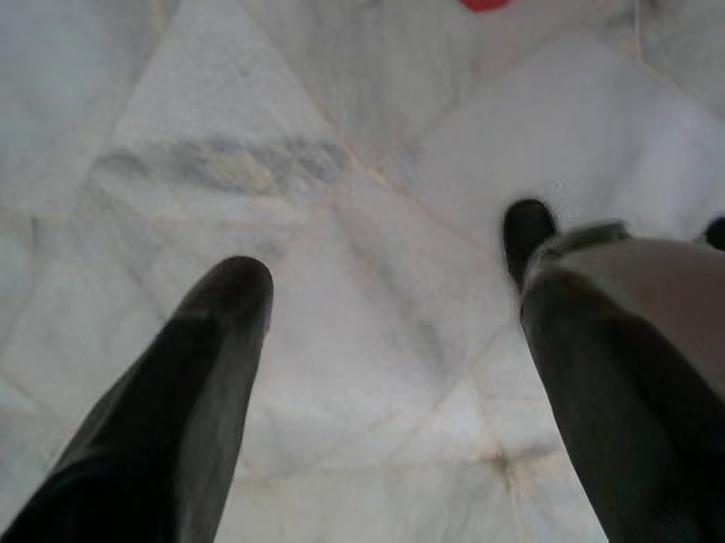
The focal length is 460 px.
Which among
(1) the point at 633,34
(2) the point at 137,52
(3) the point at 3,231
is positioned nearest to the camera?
(1) the point at 633,34

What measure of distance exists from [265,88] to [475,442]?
1.853 ft

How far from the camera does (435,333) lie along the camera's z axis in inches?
24.70

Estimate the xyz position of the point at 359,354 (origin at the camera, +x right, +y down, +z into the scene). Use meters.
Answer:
(-0.010, 0.115, 0.650)

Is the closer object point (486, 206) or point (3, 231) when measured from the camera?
point (486, 206)

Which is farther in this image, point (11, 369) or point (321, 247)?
point (11, 369)

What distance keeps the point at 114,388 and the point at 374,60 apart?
60.2 centimetres

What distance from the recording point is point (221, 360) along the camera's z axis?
0.067 metres

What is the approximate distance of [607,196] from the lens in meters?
0.568

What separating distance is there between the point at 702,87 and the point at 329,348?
568 millimetres

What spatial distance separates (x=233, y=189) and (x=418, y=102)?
0.907 ft

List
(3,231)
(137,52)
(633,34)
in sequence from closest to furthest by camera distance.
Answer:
(633,34), (137,52), (3,231)

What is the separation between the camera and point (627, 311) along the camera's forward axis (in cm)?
7.5

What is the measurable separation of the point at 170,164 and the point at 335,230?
0.257 m

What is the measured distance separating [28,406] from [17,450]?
9.4 centimetres

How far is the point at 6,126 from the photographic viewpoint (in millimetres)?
706

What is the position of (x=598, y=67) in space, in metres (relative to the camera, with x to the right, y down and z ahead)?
(0.279, -0.248, 0.550)

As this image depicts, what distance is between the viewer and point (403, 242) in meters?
0.615

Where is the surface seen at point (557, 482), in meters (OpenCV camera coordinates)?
(0.265, 0.290, 0.635)

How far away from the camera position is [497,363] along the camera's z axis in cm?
62.0

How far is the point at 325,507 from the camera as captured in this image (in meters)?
0.700

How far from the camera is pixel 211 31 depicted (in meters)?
0.615
